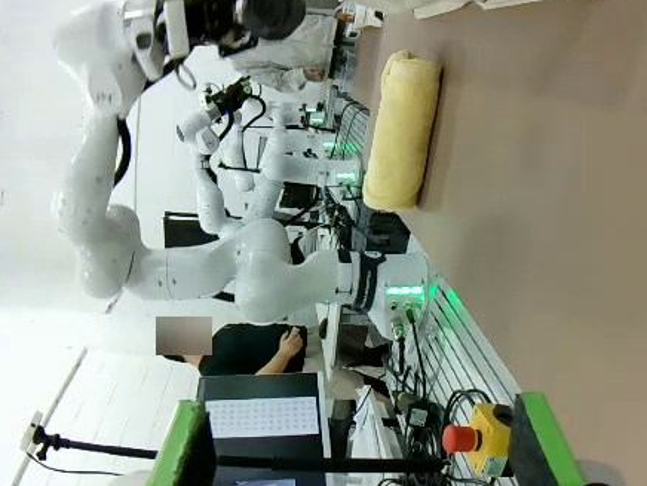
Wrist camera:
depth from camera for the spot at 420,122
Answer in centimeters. 70.1 centimeters
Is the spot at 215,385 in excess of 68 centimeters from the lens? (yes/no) yes
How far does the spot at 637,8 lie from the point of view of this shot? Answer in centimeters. 29.0 centimeters
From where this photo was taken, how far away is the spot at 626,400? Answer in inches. 10.8 inches
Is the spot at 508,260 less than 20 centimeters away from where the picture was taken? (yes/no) no
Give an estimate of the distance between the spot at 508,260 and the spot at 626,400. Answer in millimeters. 202 millimeters
